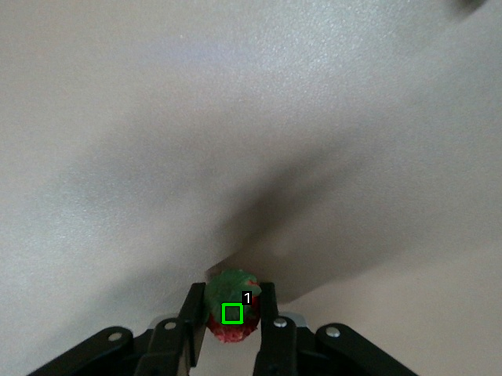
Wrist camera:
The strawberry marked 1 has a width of 0.025 meters.
